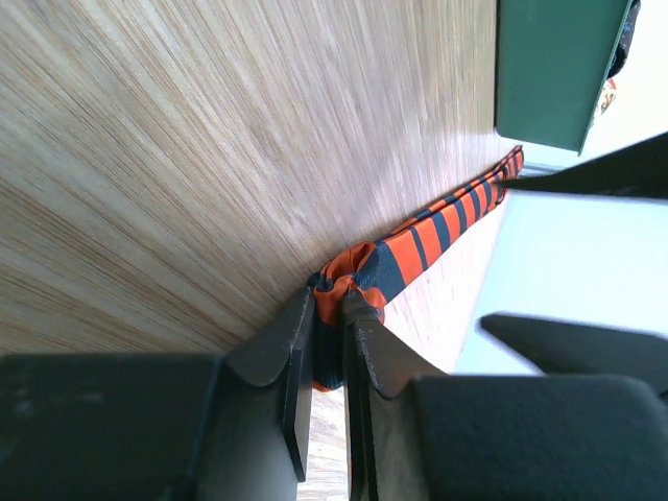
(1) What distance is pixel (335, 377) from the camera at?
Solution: about 13.3 cm
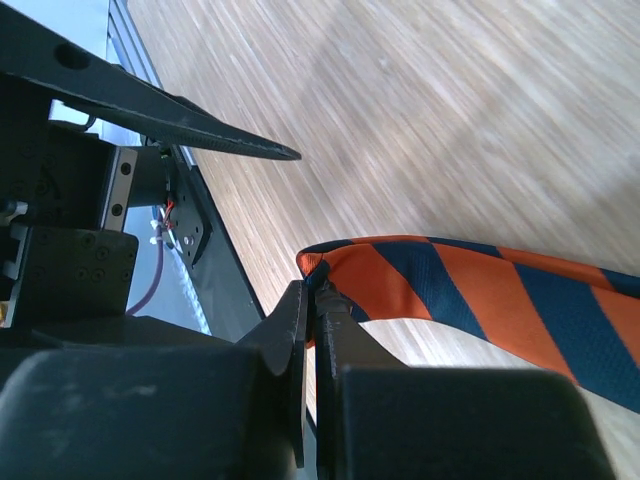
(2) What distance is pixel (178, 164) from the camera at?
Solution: about 39.1 cm
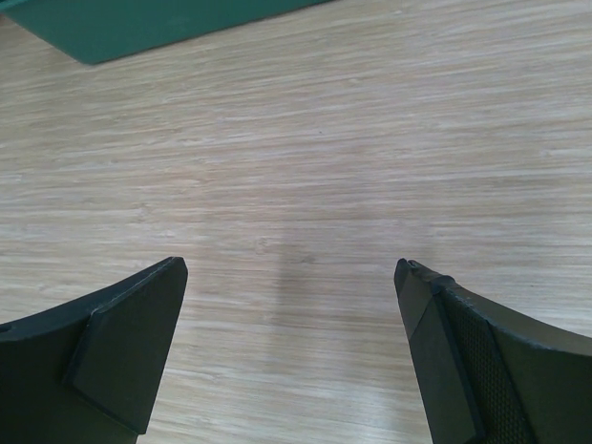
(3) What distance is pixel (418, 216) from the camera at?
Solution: about 22.3 cm
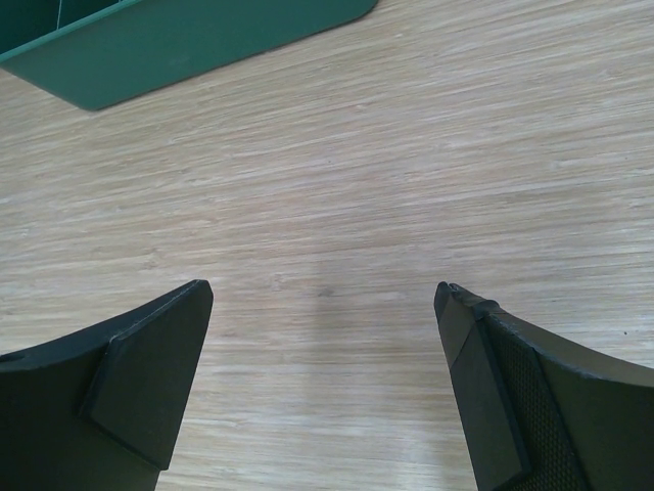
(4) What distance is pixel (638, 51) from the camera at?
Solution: about 21.9 cm
